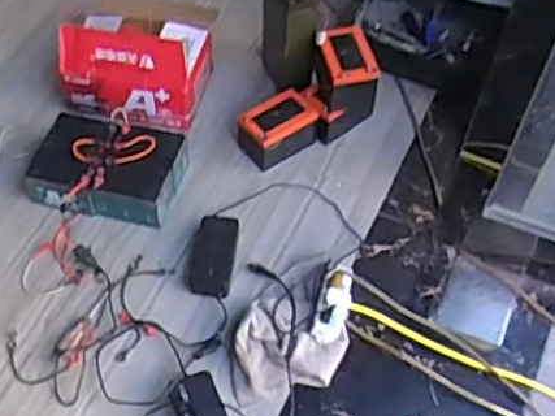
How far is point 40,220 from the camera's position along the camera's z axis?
5.274ft

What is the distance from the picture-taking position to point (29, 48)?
2.01 metres

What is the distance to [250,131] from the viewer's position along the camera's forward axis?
171.8 centimetres

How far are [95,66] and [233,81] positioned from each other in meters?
0.34

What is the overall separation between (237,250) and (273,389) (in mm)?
310

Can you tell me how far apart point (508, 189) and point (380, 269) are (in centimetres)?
28.8

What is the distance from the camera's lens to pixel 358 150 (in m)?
1.80

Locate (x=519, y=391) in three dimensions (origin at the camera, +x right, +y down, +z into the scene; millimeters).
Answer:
(442, 341, 1479)

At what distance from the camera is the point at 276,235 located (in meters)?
1.62

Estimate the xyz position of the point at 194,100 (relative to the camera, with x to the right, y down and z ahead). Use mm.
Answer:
(-194, -243, 1828)

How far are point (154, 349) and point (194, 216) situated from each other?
335mm

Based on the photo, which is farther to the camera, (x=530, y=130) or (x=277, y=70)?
(x=277, y=70)

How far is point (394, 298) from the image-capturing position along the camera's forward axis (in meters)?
1.58

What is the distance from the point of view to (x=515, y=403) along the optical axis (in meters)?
1.47

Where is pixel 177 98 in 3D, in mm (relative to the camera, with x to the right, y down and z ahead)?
(-222, -238, 1740)

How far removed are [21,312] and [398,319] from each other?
0.73 metres

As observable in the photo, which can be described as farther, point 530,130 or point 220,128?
point 220,128

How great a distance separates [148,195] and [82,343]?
0.35 m

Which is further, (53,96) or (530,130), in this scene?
(53,96)

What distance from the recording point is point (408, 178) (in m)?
1.77

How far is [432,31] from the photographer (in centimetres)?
200.7
